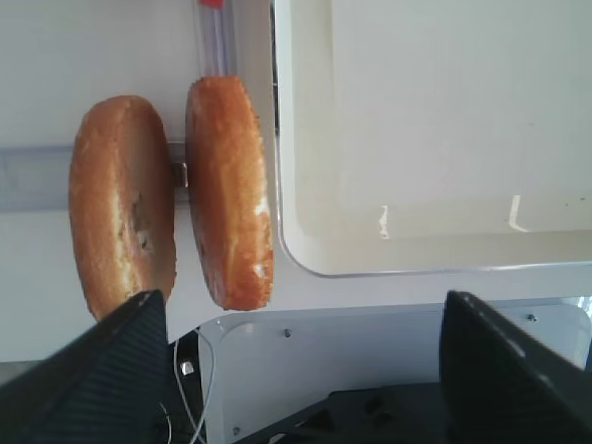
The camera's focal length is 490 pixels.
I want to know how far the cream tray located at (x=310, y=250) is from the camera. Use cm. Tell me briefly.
From the viewpoint of this photo, the cream tray located at (x=310, y=250) is 26.9 cm away.
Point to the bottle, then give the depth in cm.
I can't tell, because I don't see any bottle.
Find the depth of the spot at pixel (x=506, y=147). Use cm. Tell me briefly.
Along the camera's viewing axis, the spot at pixel (x=506, y=147) is 26.5 cm out.
